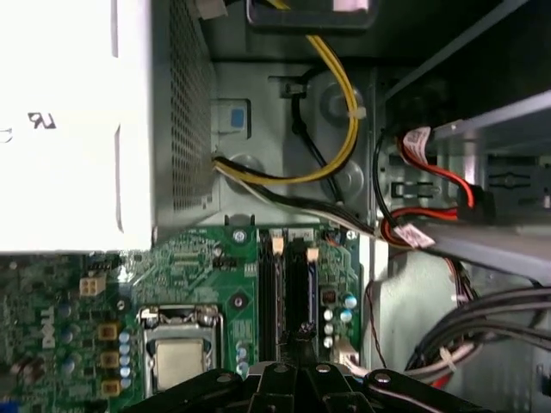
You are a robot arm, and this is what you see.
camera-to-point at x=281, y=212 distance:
23.2 centimetres
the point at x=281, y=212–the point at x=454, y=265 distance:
11.0 centimetres
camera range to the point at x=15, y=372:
21.4 centimetres
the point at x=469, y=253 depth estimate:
13.0 centimetres
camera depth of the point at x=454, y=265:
19.9 centimetres
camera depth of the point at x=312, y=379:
9.9 centimetres
